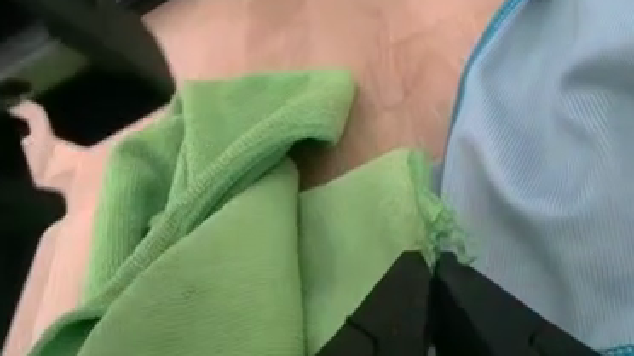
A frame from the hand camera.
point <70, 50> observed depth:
110 millimeters.
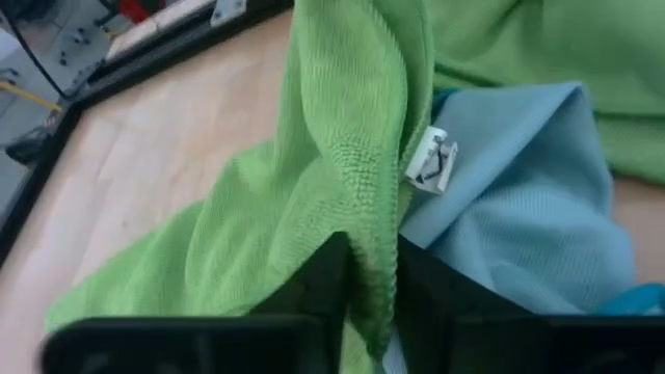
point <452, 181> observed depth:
124 millimeters.
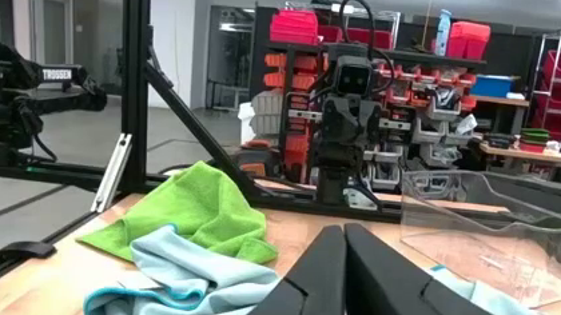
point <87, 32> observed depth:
5182 millimeters.
